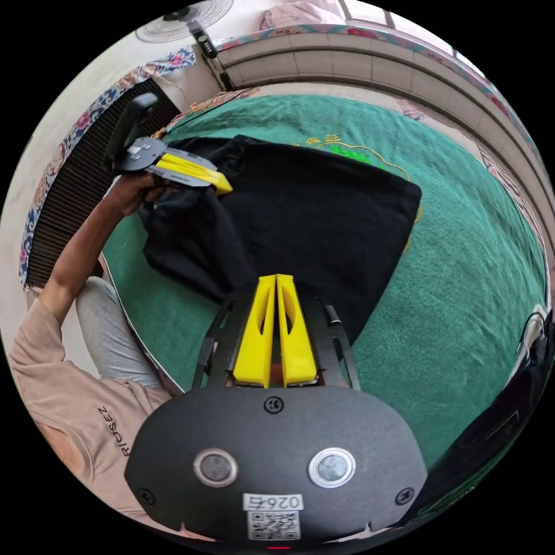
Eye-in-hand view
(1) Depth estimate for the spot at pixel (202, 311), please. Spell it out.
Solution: Twenty-four inches.
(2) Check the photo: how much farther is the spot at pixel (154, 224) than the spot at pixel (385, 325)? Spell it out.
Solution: Ten inches.
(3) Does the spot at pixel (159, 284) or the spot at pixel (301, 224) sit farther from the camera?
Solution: The spot at pixel (159, 284).
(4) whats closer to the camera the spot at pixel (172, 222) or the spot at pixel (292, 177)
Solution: The spot at pixel (292, 177).
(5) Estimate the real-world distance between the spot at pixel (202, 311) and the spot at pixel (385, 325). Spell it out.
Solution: Twenty-seven inches.
